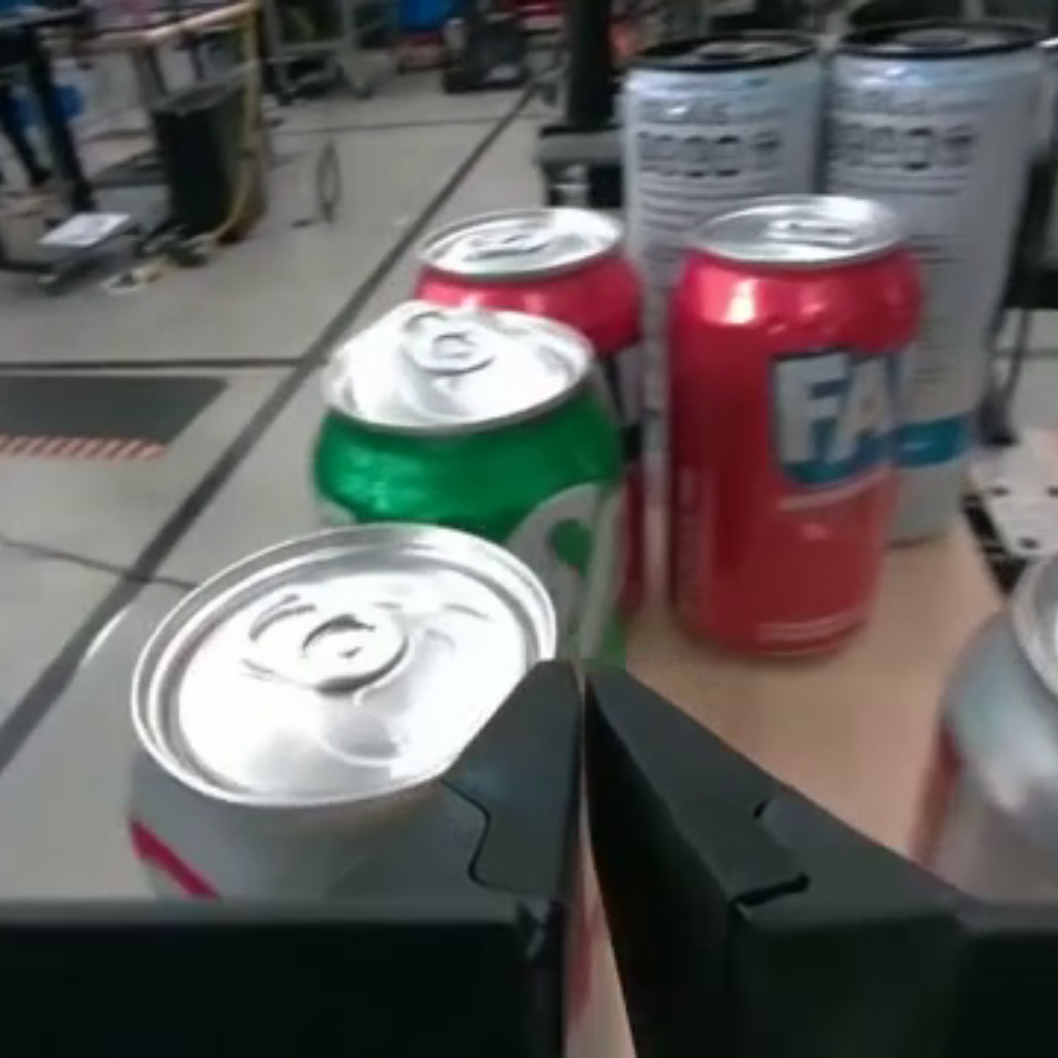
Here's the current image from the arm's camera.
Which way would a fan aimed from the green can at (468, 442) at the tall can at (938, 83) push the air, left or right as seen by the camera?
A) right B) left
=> A
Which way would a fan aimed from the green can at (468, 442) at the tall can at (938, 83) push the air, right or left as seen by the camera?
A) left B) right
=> B
